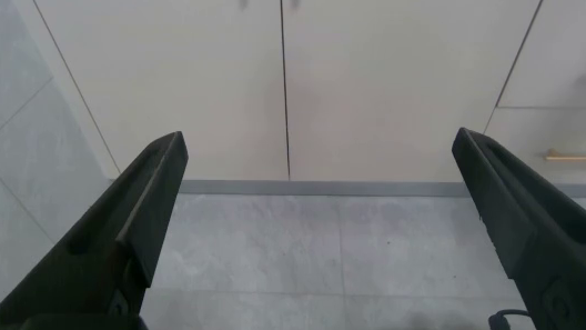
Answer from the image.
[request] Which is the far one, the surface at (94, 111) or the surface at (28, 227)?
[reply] surface at (94, 111)
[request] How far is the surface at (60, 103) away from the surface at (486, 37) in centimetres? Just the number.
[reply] 80.3
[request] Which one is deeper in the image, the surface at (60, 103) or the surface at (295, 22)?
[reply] surface at (60, 103)
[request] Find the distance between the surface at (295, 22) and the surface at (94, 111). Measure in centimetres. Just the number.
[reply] 45.4
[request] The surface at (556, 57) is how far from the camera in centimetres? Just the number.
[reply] 63.1
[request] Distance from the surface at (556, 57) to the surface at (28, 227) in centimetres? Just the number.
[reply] 98.4
